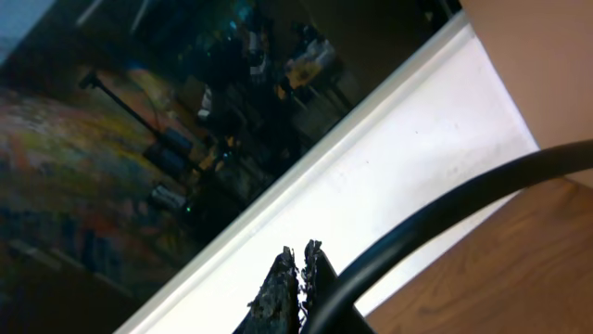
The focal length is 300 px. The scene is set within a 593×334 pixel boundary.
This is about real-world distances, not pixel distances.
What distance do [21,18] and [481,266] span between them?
95.1cm

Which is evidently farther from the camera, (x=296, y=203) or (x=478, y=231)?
(x=478, y=231)

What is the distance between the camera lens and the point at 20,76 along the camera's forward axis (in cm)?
53.4

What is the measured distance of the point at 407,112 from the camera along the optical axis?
559mm

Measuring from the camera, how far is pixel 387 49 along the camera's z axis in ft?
2.013

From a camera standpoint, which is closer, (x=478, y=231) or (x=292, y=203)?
(x=292, y=203)

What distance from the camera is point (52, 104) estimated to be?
559 millimetres

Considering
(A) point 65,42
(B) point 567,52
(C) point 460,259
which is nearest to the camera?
(B) point 567,52

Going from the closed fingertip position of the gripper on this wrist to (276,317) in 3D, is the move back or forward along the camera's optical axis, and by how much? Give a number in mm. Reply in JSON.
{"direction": "back", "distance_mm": 33}

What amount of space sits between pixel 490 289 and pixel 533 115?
333 mm

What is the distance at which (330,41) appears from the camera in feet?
1.942

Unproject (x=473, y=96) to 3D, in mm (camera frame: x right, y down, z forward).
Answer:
(339, -132, 565)

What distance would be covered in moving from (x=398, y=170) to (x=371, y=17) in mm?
305

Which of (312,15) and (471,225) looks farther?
(471,225)

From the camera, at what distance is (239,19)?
1.815 ft

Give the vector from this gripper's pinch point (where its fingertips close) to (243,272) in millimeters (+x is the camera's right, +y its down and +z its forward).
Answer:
(-102, 180, 512)

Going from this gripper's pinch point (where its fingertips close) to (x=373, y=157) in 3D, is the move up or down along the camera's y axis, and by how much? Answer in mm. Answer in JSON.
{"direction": "up", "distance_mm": 51}

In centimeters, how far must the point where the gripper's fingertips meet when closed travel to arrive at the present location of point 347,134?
48.1

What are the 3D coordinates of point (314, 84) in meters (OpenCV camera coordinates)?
(0.043, -0.166, 0.619)

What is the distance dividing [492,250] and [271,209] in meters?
0.453

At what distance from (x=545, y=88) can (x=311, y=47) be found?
0.400 metres

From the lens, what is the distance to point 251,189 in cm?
68.4

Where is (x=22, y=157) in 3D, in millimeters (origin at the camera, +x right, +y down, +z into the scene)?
(-536, -17, 588)

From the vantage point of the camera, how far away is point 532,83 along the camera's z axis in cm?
49.2

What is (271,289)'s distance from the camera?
2.86 inches

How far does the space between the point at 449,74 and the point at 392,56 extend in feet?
0.407

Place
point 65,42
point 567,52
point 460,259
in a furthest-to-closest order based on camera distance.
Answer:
point 460,259 → point 65,42 → point 567,52
